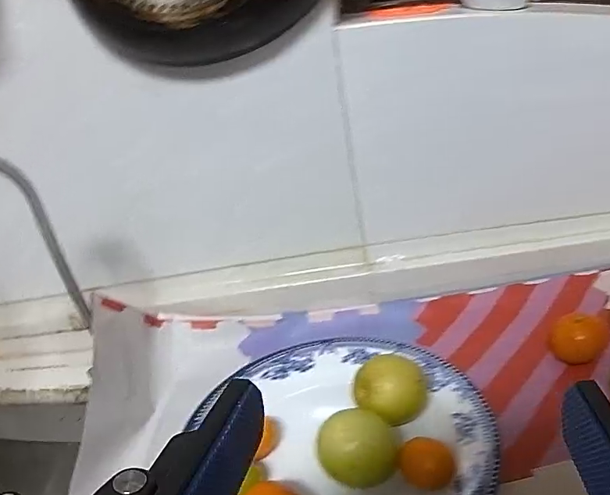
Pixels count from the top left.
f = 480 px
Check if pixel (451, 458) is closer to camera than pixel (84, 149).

yes

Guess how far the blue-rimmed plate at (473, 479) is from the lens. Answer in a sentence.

Along the camera's viewing axis, the blue-rimmed plate at (473, 479) is 9.8 inches out.

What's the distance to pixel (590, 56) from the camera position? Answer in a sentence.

In this image, the depth of pixel (590, 56) is roughly 12.4 inches.

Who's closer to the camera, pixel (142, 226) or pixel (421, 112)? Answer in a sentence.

Between pixel (421, 112) and pixel (142, 226), the nearer to the camera turns out to be pixel (421, 112).

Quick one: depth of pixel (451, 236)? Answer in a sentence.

The camera sees pixel (451, 236) at a depth of 16.0 inches.

